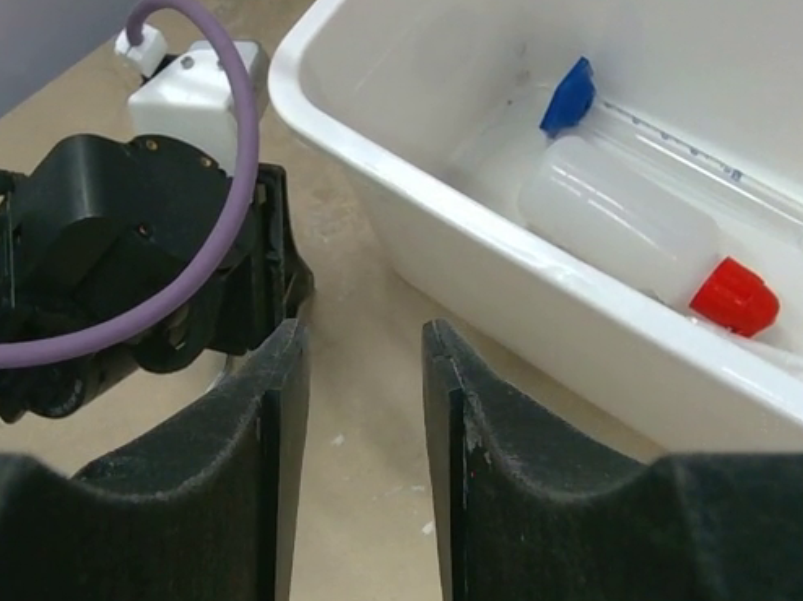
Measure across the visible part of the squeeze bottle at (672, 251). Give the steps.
Actual span ≈ 14.7 cm
Edges: (537, 172), (777, 312)
Apparent span = sqrt((777 - 537)^2 + (312 - 172)^2) = 278 px
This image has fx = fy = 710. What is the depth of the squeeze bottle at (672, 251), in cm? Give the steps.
Distance = focal length * actual span / apparent span = 710 * 14.7 / 278 = 37.5 cm
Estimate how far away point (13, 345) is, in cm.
21.2
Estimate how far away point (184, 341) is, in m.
0.273
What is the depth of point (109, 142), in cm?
22.5
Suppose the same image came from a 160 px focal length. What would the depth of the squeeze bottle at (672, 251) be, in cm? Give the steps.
Distance = focal length * actual span / apparent span = 160 * 14.7 / 278 = 8.5 cm
